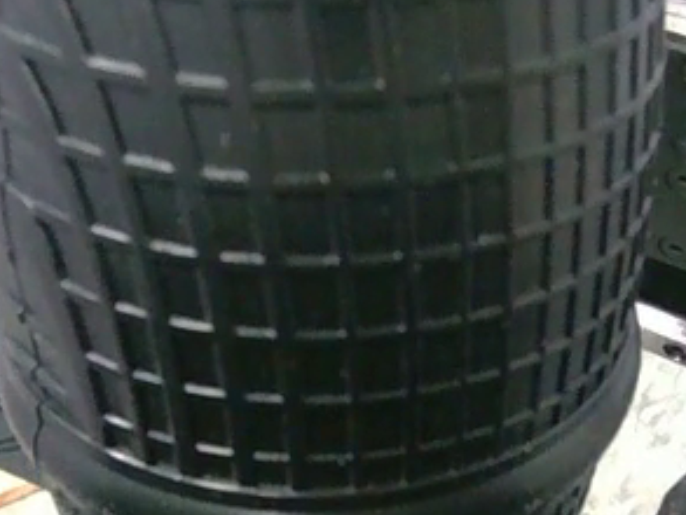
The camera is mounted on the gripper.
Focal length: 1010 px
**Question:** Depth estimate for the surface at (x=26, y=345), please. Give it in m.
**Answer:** 0.07 meters

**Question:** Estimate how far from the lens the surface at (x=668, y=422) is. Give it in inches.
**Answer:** 21 inches

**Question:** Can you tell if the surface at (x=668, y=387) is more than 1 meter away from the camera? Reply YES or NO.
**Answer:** NO

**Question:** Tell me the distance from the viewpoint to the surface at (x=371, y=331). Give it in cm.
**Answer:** 6 centimeters

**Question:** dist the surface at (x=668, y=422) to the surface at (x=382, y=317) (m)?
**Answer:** 0.50 meters

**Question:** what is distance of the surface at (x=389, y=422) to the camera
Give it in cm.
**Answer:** 6 centimeters

